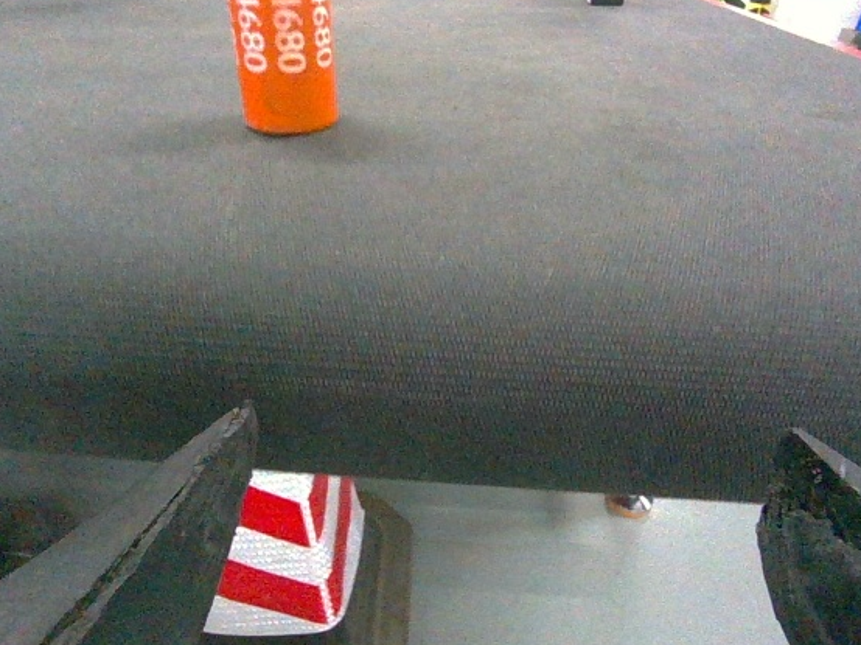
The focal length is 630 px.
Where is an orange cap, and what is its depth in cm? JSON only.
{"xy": [278, 33], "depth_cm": 27.1}
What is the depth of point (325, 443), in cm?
20.2
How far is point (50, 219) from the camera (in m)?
0.224
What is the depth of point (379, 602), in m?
0.903
